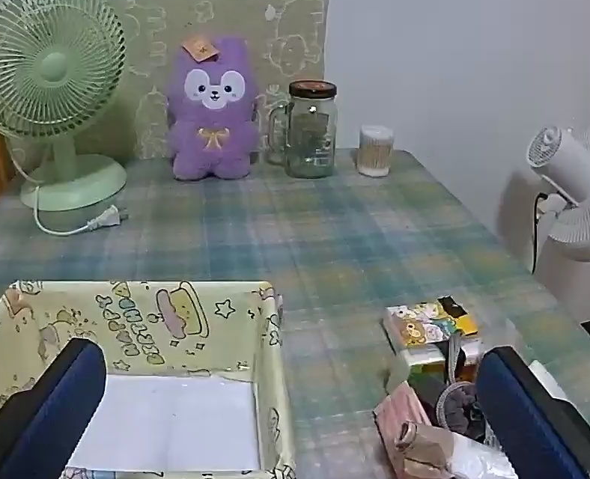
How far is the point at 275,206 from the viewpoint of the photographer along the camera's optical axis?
2.074 ft

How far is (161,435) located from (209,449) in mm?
37

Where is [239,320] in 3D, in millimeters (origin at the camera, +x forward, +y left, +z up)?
(324, 39, -58)

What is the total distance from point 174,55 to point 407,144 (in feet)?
1.52

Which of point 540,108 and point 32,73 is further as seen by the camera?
point 540,108

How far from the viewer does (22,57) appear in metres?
0.45

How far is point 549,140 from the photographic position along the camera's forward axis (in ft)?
2.45

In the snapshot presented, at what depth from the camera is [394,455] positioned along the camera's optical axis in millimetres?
296

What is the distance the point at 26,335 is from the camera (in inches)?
11.71

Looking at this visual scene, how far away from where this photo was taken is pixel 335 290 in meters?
0.48

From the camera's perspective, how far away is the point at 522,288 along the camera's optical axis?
482 mm

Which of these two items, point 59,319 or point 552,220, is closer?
point 59,319

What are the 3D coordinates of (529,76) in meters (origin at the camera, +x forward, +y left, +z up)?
(0.829, -0.492, 0.333)

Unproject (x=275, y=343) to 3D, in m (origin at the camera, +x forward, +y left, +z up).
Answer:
(0.269, 0.011, -0.062)

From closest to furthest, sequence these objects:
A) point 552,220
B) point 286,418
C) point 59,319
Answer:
1. point 286,418
2. point 59,319
3. point 552,220

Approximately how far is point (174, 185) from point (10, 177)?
320 millimetres

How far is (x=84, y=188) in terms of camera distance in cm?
62.3

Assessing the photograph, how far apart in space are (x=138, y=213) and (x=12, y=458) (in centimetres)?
56.3

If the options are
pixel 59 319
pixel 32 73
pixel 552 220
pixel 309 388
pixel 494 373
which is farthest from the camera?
pixel 552 220

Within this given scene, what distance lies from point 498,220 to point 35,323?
3.186 feet

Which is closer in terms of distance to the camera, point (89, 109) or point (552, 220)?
point (89, 109)

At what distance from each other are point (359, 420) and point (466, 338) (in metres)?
0.10

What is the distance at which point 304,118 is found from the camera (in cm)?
67.7
